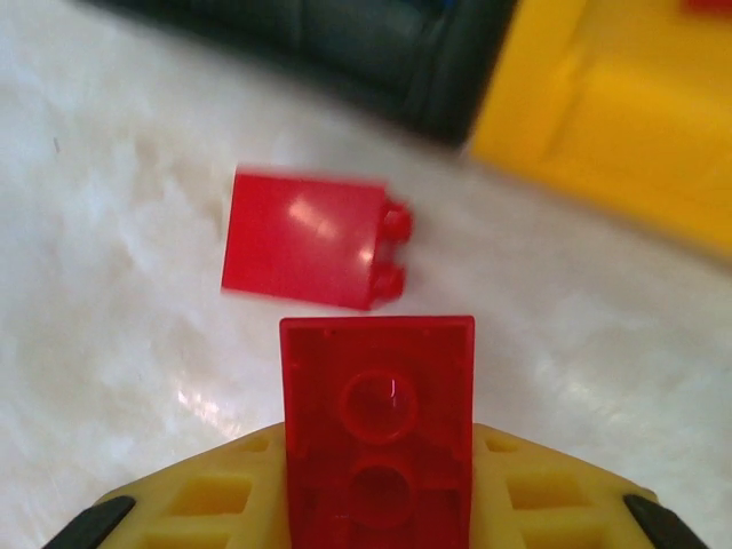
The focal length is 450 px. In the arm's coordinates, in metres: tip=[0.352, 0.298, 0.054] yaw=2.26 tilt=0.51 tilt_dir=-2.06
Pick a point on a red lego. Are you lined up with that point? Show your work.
Red lego: at (376, 418)
Spot straight below the gripper: (369, 449)
Offset right in the image: about 0.005 m
Offset up in the image: about 0.013 m
Image right, in the arm's axes = (cos(yaw), sin(yaw)) = (cos(2.26), sin(2.26)) = (-0.636, 0.772)
Image up, in the arm's axes = (-sin(yaw), cos(yaw)) = (-0.772, -0.636)
Move = offset right * image right + offset up * image up = 0.005 * (-0.636, 0.772) + 0.013 * (-0.772, -0.636) = (-0.013, -0.004) m
New position = tip + move = (0.352, 0.298) + (-0.013, -0.004) = (0.339, 0.294) m
Length of the move = sqrt((-0.013)^2 + (-0.004)^2) = 0.014 m
Lined up (within 0.02 m)? 0.014 < 0.02, so yes
